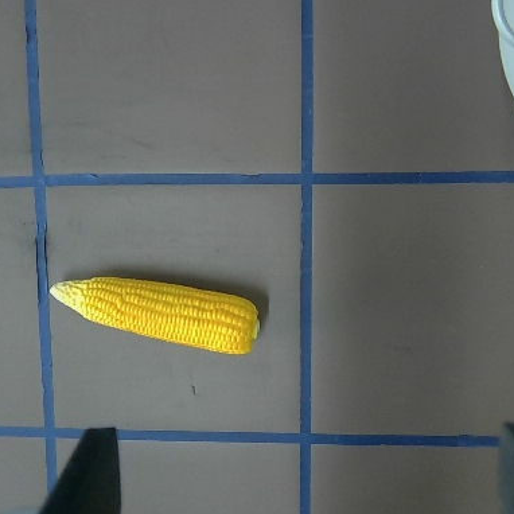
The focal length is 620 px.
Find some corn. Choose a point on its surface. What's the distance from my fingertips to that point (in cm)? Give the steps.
Where the fingertips would meet: at (303, 439), depth ≈ 16.0 cm
Corn: at (207, 320), depth ≈ 51.6 cm
Ahead = object depth - fingertip depth = 51.6 - 16.0 = 35.6 cm
Right of the fingertips ≈ -5.3 cm
Down from the fingertips ≈ 3.1 cm
Distance = sqrt(ahead^2 + right^2 + down^2) = sqrt(35.6^2 + (-5.3)^2 + 3.1^2) = 36.1 cm
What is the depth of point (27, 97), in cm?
55.2
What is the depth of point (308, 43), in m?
0.531
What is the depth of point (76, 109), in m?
0.551
